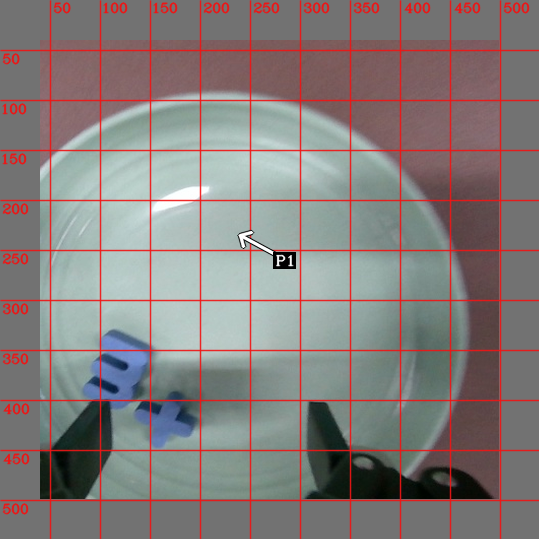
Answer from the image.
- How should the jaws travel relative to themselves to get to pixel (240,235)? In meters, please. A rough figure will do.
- 0.01 metres to the right, 0.08 metres up and 0.02 metres forward.
